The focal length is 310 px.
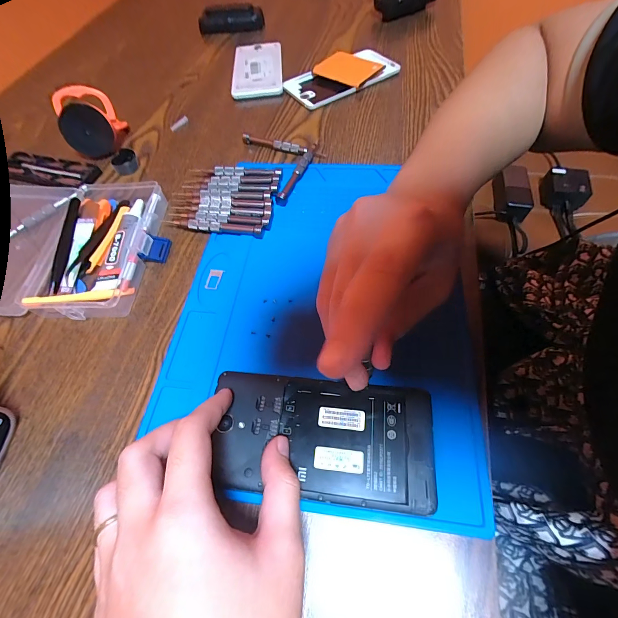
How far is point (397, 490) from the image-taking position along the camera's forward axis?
18.5 centimetres

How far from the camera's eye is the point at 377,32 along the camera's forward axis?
1.737 ft

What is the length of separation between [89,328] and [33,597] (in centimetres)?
17.4

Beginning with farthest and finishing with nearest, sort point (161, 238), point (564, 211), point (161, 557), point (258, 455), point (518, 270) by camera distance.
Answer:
point (564, 211) → point (518, 270) → point (161, 238) → point (258, 455) → point (161, 557)

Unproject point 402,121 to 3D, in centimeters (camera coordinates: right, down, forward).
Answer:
(11.5, -22.9, 38.2)

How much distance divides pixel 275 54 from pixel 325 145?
0.767ft

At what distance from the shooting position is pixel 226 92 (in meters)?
0.44

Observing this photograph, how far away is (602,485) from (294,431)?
273 mm

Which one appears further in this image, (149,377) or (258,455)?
(149,377)

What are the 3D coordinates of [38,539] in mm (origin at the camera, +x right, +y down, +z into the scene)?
(-167, 142, 193)

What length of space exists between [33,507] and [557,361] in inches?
19.05

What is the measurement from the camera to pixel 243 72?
1.495ft

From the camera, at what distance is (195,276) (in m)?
0.28

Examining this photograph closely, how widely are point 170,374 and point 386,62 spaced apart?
49.6cm

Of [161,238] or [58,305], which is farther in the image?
[161,238]

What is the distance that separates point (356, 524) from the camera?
7.22 inches

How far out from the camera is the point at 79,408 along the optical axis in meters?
0.23

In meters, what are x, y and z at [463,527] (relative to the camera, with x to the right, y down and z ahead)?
(0.088, 0.125, 0.179)

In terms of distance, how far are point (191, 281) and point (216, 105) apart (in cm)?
30.1

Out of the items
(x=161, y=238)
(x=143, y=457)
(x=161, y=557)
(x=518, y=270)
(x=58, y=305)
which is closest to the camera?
(x=161, y=557)

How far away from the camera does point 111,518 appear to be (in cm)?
15.6

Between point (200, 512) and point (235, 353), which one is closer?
point (200, 512)

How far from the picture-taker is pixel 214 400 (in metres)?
0.19
